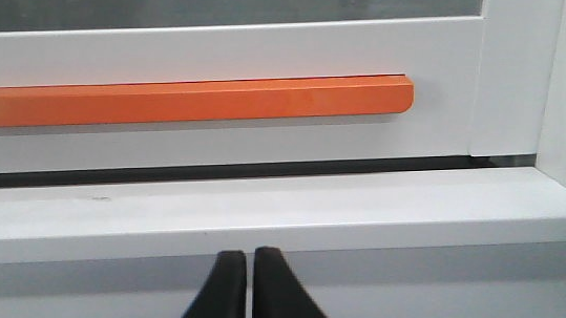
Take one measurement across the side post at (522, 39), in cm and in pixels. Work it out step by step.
Actual span ~ 5.2 cm
Opposite edges: (483, 35), (557, 43)
Span in the image = sqrt((557 - 483)**2 + (43 - 35)**2) = 74 px
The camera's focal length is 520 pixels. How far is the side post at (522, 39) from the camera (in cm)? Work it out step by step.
Depth = focal length * actual span / span in the image = 520 * 5.2 / 74 = 36.5 cm
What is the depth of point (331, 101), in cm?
36.8
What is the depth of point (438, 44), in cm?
36.8
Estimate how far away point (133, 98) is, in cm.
36.5
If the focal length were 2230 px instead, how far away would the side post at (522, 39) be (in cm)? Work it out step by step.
Depth = focal length * actual span / span in the image = 2230 * 5.2 / 74 = 156.7 cm
